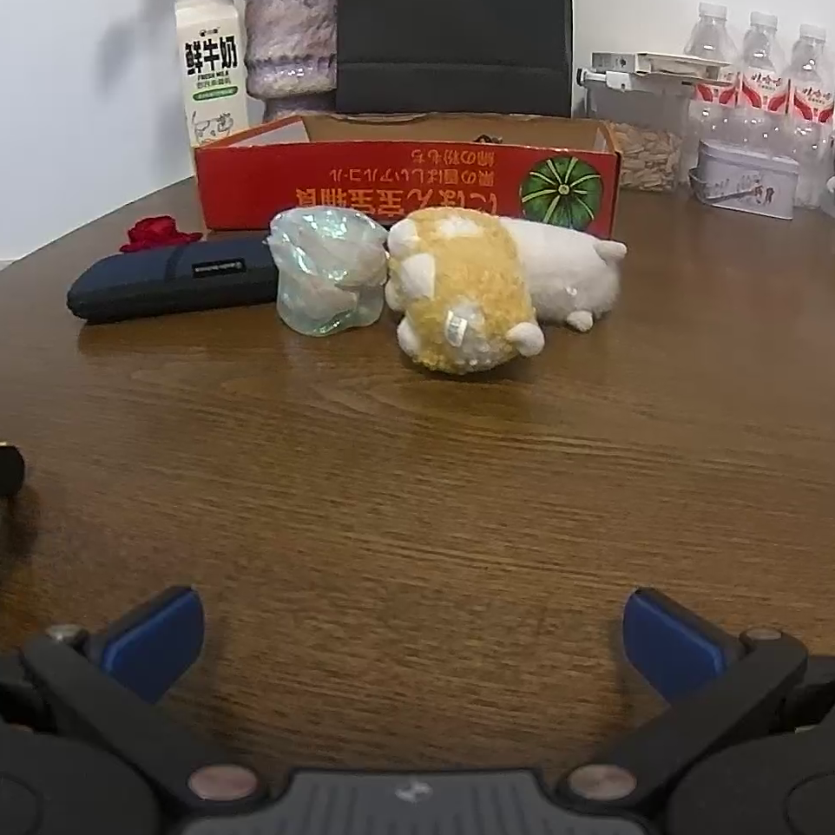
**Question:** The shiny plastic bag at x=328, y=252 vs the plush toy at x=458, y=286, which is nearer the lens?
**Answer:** the plush toy

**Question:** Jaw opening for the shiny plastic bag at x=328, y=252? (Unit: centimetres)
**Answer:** 5.2 centimeters

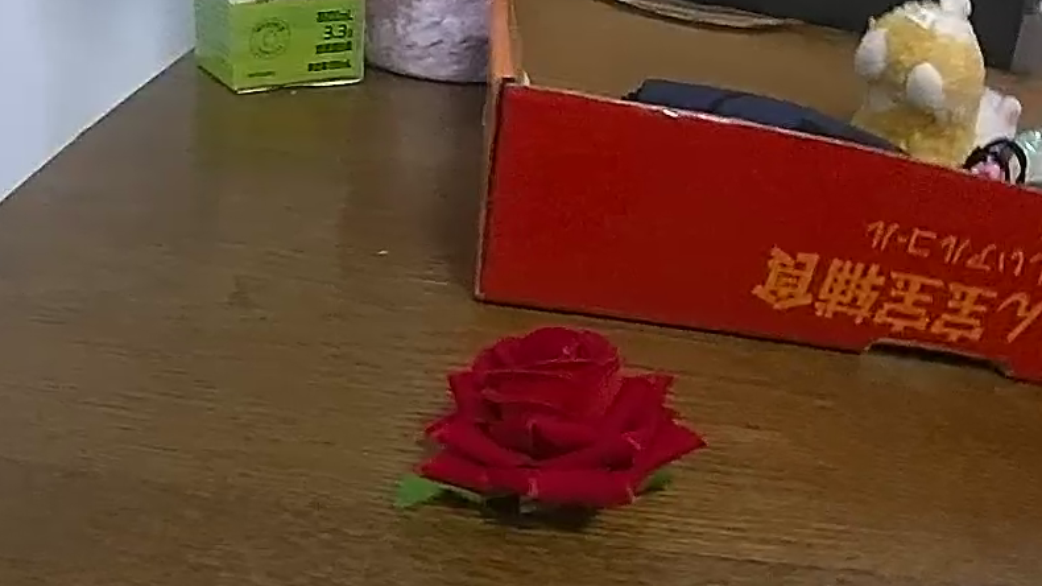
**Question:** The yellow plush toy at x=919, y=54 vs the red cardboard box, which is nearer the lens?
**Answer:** the red cardboard box

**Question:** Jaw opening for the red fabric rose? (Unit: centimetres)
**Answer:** 5.6 centimeters

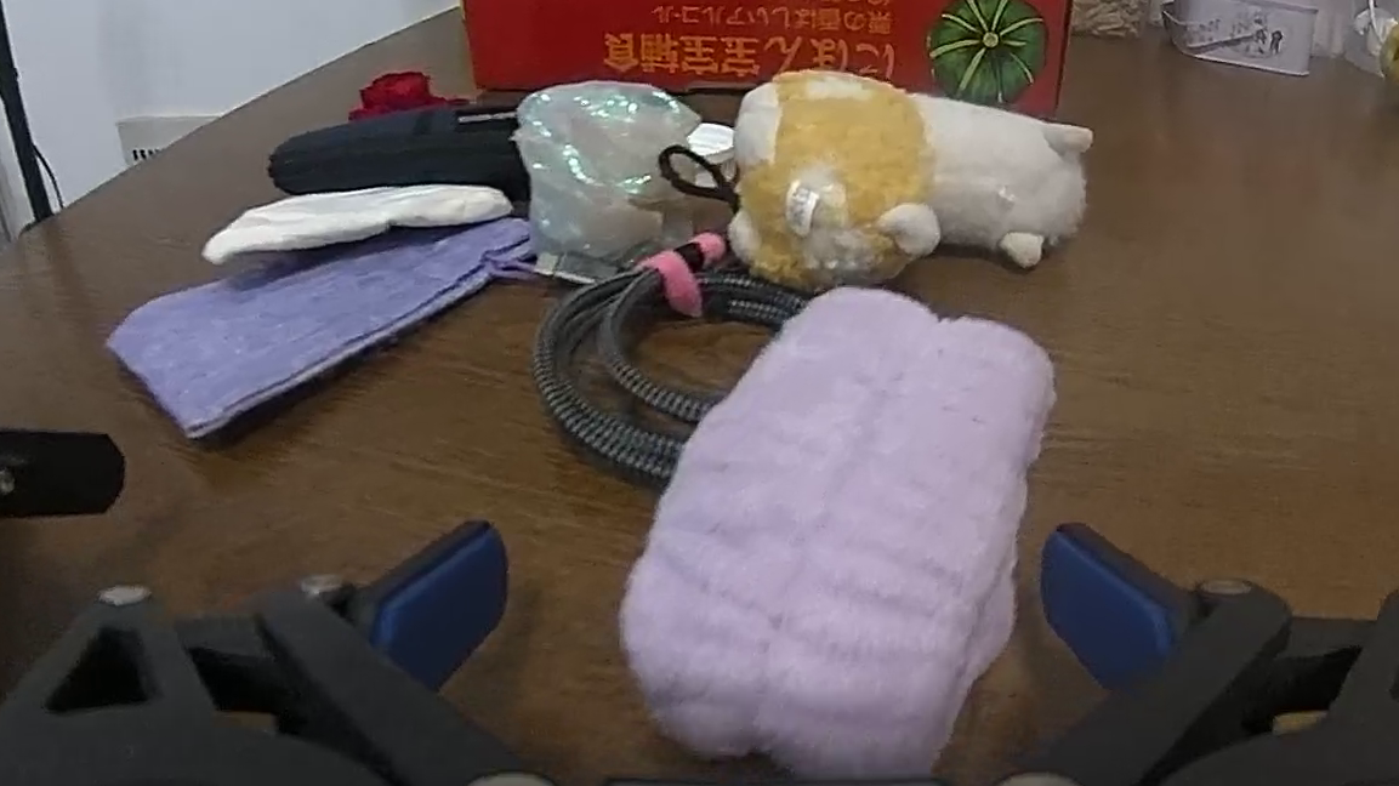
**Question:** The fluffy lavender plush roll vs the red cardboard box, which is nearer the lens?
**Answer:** the fluffy lavender plush roll

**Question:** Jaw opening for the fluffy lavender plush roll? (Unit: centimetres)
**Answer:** 5.8 centimeters

